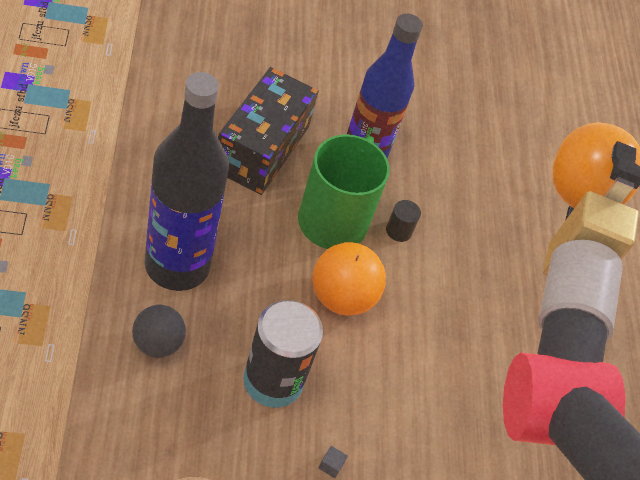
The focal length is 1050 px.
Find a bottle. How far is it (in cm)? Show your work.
Pixel: (187, 192)
Edge pixels: (152, 175), (224, 187)
Size in the image = √((224 − 152)² + (187 − 175)²) = 73 px
Physical size ≈ 7.3 cm
Distance from the camera = focal length × physical size ÷ size in the image = 1050 × 7.3 ÷ 73 = 105.0 cm
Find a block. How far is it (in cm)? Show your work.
Pixel: (333, 461)
Edge pixels: (326, 472), (339, 451)
Size in the image = √((339 − 326)² + (472 − 451)²) = 25 px
Physical size ≈ 2.6 cm
Distance from the camera = focal length × physical size ÷ size in the image = 1050 × 2.6 ÷ 25 = 109.2 cm
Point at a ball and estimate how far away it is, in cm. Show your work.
Pixel: (159, 331)
Edge pixels: (132, 331), (185, 331)
Size in the image = 185 − 132 = 53 px
Physical size ≈ 5.5 cm
Distance from the camera = focal length × physical size ÷ size in the image = 1050 × 5.5 ÷ 53 = 109.0 cm
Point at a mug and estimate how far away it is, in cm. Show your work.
Pixel: (334, 206)
Edge pixels: (307, 180), (378, 201)
Size in the image = √((378 − 307)² + (201 − 180)²) = 74 px
Physical size ≈ 8.5 cm
Distance from the camera = focal length × physical size ÷ size in the image = 1050 × 8.5 ÷ 74 = 120.6 cm
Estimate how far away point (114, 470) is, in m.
1.05
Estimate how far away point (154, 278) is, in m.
1.18
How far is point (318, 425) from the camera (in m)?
1.12
